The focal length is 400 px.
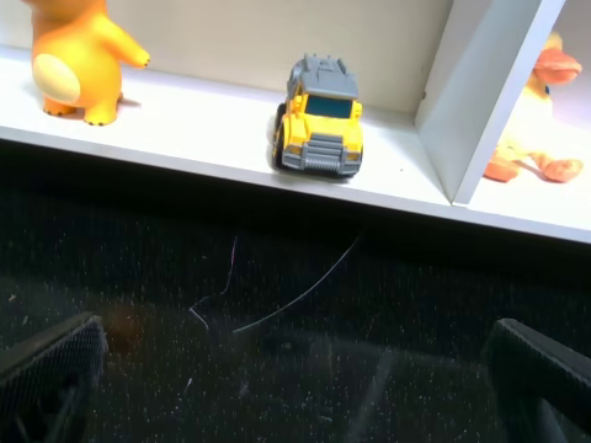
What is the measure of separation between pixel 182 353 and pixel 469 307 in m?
0.24

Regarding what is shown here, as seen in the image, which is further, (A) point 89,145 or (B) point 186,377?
(A) point 89,145

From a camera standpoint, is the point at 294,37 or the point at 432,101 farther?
the point at 294,37

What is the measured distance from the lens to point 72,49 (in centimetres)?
28.3

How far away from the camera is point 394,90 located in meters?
0.45

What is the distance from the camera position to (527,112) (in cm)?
34.3

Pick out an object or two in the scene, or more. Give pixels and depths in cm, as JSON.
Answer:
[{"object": "truck", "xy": [324, 117], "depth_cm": 28.1}]

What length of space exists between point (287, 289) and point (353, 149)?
126 mm

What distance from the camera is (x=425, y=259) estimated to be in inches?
15.43

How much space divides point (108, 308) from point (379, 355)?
197mm

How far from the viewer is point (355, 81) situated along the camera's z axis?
0.29 metres

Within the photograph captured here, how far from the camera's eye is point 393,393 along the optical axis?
0.863 feet

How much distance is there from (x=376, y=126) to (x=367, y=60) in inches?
3.04

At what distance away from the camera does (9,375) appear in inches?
2.70

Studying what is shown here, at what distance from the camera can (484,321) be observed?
1.095 ft

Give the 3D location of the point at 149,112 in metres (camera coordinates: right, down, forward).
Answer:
(-0.132, -0.098, 0.353)

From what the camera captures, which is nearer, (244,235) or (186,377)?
(186,377)

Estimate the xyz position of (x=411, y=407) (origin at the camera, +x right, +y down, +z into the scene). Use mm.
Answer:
(74, 119, 257)
